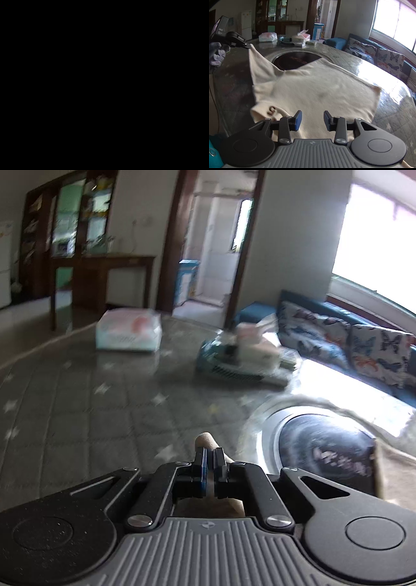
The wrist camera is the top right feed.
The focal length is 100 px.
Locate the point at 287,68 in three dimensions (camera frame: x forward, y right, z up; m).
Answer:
(0.338, -0.093, 0.078)

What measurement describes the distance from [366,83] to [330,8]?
468.0 cm

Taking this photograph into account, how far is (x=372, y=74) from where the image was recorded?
0.396 meters

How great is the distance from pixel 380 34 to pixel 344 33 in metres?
1.062

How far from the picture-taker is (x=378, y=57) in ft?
4.788

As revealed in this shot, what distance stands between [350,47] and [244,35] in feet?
12.947

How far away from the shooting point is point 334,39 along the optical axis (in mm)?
1446

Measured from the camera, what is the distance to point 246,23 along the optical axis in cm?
245.8

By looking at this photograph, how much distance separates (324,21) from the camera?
3.564m

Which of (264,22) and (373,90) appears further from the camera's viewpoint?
(264,22)

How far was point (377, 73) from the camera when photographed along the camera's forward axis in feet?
1.380

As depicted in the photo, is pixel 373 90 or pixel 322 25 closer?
pixel 373 90

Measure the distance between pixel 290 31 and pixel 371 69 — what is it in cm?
263.8

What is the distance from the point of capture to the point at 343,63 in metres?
0.425

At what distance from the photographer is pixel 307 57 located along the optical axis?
423 millimetres

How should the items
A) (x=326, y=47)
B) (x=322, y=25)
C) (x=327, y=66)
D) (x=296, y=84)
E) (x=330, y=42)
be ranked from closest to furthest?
(x=296, y=84) < (x=327, y=66) < (x=326, y=47) < (x=330, y=42) < (x=322, y=25)

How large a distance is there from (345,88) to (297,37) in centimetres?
46.7

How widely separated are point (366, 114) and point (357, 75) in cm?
19.7

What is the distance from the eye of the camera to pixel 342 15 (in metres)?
1.597

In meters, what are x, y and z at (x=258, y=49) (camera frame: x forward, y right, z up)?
(0.459, -0.318, 0.231)

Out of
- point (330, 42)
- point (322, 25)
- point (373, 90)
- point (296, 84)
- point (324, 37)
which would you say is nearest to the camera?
point (296, 84)

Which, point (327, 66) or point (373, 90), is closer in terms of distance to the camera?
point (373, 90)

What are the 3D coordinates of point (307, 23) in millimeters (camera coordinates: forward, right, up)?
(2155, -147, 1784)
